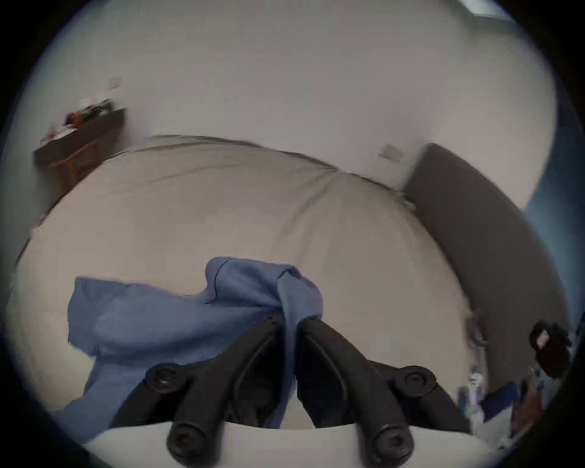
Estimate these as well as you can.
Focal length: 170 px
the depth at the spot at pixel 420,222 (metres)? 0.926 meters
What distance is the spot at pixel 374,138 from the camera at (metres)? 0.963 meters
Is the spot at pixel 242,193 at less than 1 meter from the camera? yes
How far does the spot at pixel 272,164 lie from the point of view of this shot (metres)? 0.861 meters
